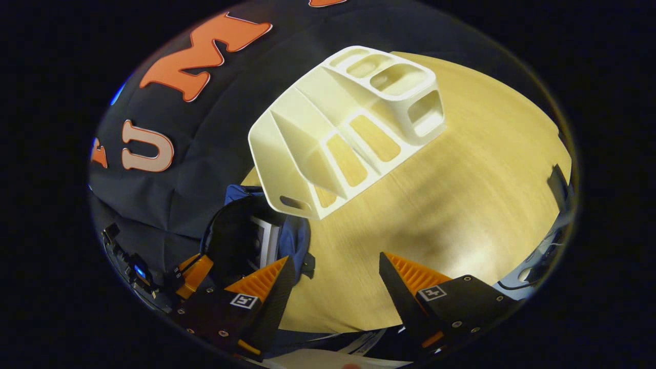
**For this image, determine the depth of the schoolbag at pixel (294, 240).
A) 8.8 centimeters
B) 33.5 centimeters
C) 21.4 centimeters
D) 13.7 centimeters**
B)

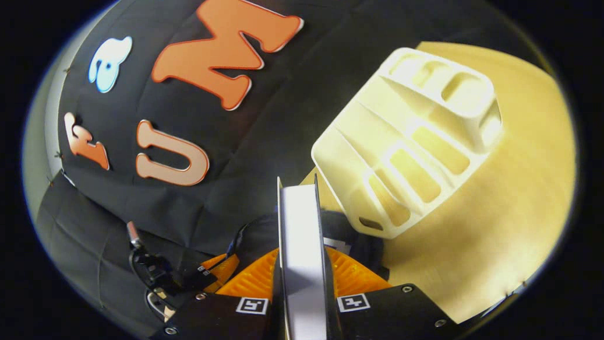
**For this image, determine the depth of the white slotted bookshelf at pixel (416, 140).
A) 55.3 centimeters
B) 27.8 centimeters
C) 39.2 centimeters**
C)

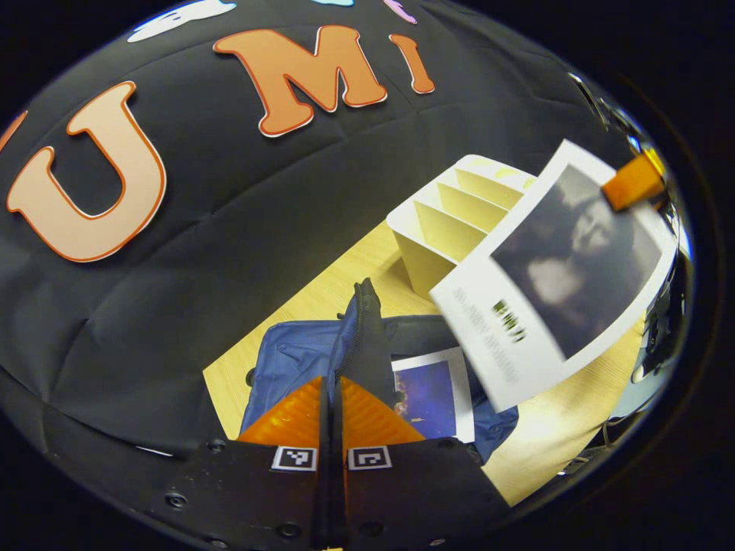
**For this image, determine the depth of the spot at pixel (315, 134).
A) 40.7 centimeters
B) 15.1 centimeters
C) 24.8 centimeters
D) 67.0 centimeters**
A)

